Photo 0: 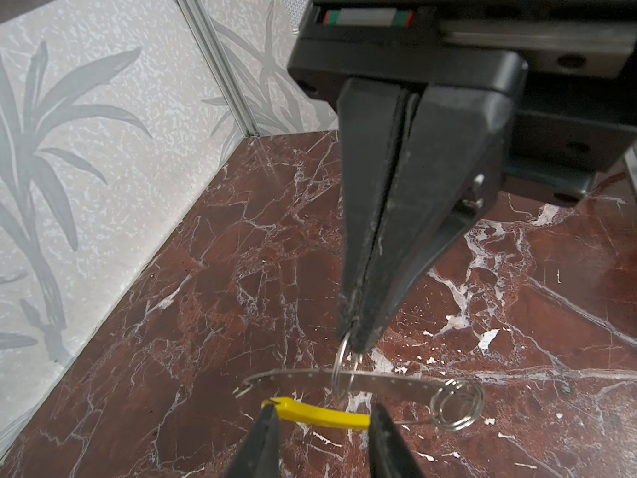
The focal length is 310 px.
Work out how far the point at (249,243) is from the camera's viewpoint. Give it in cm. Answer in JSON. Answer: {"value_cm": 52.4}
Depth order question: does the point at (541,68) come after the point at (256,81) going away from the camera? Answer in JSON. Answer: {"value": false}
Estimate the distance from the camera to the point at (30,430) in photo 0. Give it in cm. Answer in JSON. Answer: {"value_cm": 41.6}
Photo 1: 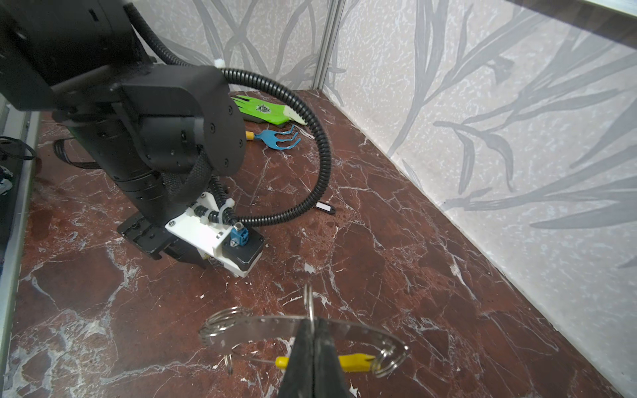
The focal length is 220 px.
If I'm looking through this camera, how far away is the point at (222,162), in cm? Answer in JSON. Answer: {"value_cm": 16.9}
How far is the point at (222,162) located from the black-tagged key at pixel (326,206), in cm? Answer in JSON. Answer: {"value_cm": 30.6}
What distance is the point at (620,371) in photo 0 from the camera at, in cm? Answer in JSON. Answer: {"value_cm": 26.4}
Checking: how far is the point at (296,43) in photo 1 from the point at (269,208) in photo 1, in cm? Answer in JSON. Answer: {"value_cm": 57.6}
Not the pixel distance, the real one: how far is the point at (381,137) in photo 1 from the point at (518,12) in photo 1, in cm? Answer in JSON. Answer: {"value_cm": 34.9}
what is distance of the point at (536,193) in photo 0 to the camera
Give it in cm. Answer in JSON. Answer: {"value_cm": 11.2}
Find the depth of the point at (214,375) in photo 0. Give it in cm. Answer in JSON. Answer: {"value_cm": 38.5}
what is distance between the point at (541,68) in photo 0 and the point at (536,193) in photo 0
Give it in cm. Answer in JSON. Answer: {"value_cm": 4.7}
